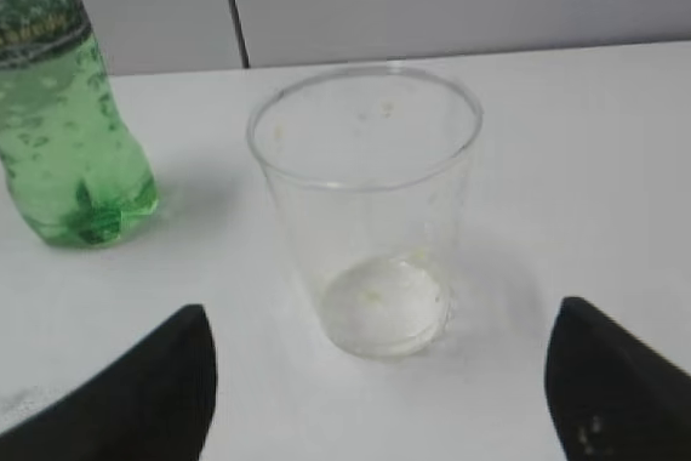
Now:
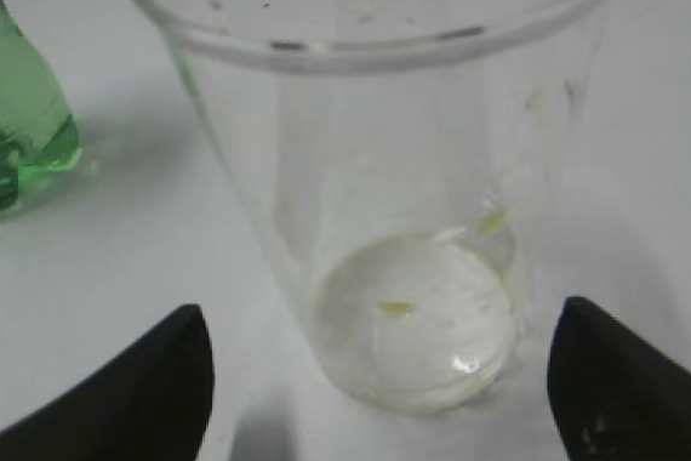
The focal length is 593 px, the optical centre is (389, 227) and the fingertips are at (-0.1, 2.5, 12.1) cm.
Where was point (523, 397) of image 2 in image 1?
[447, 350]
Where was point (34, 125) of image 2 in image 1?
[131, 185]
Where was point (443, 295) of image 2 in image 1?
[400, 289]
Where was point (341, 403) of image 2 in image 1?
[339, 353]
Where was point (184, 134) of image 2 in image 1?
[231, 187]
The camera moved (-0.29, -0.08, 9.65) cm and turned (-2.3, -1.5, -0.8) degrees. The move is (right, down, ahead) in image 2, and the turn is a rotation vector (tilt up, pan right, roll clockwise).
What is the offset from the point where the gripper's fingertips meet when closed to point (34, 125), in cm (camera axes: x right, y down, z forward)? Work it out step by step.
In image 1: (131, 185)
Lens distortion: small
With the camera's turn undone = (131, 185) rotated by (2.3, 1.5, 0.8) degrees = (149, 158)
Shift in x = 149 − 34 = 115 px
Pixels from centre = 149 − 389 = -240 px
Depth = (focal length × move right − pixels from centre × move ahead) ÷ shift = (593 × (-0.29) − (-240) × 9.65) ÷ 115 = (-171.97 − (-2316)) ÷ 115 = 2144.03 ÷ 115 = 18.6 cm
Right of the camera = (x − centre x) × depth ÷ focal length = (34 − 389) × 18.6 ÷ 593 = -11.1 cm
Down from the camera = (y − centre y) × depth ÷ focal length = (125 − 227) × 18.6 ÷ 593 = -3.2 cm
From the fingertips = (right, down, depth) − fingertips = (-11.1, -3.2, 18.6) − (-0.1, 2.5, 12.1) = (-11.0, -5.7, 6.5) cm
Is that point where the fingertips would close? no
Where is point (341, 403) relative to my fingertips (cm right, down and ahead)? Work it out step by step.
In image 1: (339, 353)
Lens distortion: small
With the camera's turn undone = (339, 353) rotated by (2.3, 1.5, 0.8) degrees = (353, 328)
Shift in y = 328 − 403 = -75 px
Pixels from centre = 328 − 227 = 101 px
Depth = (focal length × move down − pixels from centre × move ahead) ÷ shift = (593 × (-0.08) − 101 × 9.65) ÷ (-75) = (-47.44 − 974.65) ÷ (-75) = -1022.09 ÷ (-75) = 13.6 cm
Right of the camera = (x − centre x) × depth ÷ focal length = (341 − 389) × 13.6 ÷ 593 = -1.1 cm
Down from the camera = (y − centre y) × depth ÷ focal length = (403 − 227) × 13.6 ÷ 593 = 4.0 cm
From the fingertips = (right, down, depth) − fingertips = (-1.1, 4.0, 13.6) − (-0.1, 2.5, 12.1) = (-1.0, 1.5, 1.5) cm
Is that point where the fingertips would close? no
